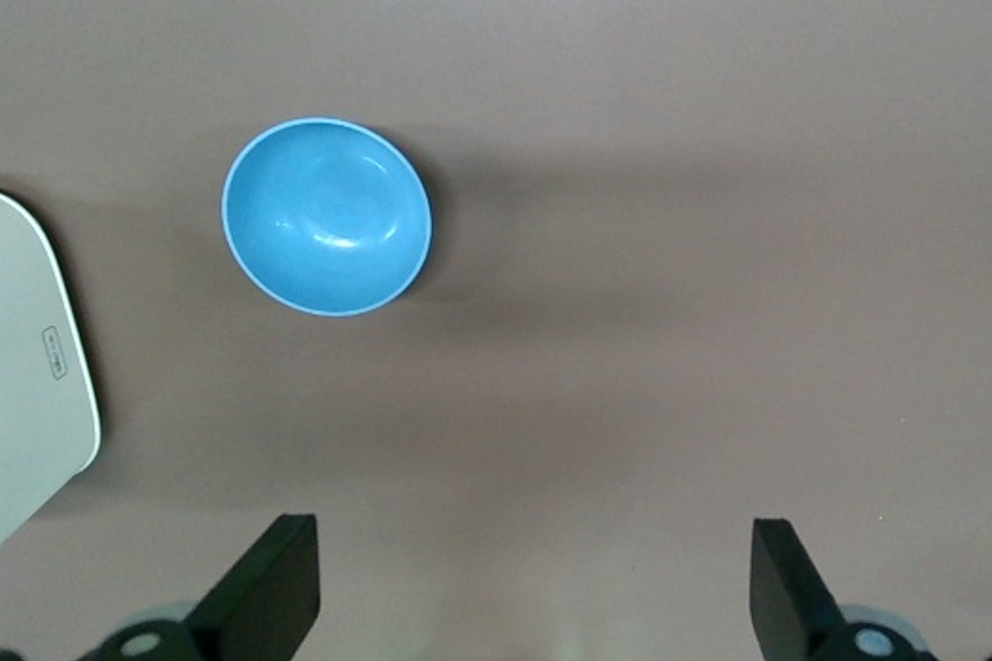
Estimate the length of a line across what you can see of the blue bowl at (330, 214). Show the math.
Actual size ≈ 13.4 cm
Edge pixels: (327, 118), (327, 315)
Apparent size = 315 - 118 = 197 px
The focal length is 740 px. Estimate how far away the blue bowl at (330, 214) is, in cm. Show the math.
Distance from the camera = focal length * actual size / apparent size = 740 * 13.4 / 197 = 50.3 cm
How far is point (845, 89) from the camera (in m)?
0.535
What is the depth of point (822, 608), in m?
0.115
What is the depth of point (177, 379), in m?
0.570
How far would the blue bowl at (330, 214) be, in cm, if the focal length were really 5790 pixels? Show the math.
Distance from the camera = focal length * actual size / apparent size = 5790 * 13.4 / 197 = 393.8 cm
